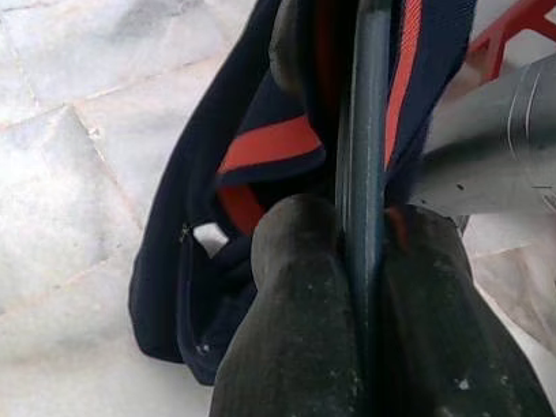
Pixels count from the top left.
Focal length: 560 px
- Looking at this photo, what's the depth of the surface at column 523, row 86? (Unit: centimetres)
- About 33.4 centimetres.
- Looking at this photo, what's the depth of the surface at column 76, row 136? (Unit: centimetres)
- About 84.5 centimetres.
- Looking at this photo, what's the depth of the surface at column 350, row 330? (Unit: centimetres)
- About 6.2 centimetres.
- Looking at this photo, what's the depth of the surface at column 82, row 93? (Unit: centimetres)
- About 87.2 centimetres.
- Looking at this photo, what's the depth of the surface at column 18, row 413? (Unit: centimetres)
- About 69.8 centimetres.
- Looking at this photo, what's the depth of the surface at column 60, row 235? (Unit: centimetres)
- About 78.8 centimetres.
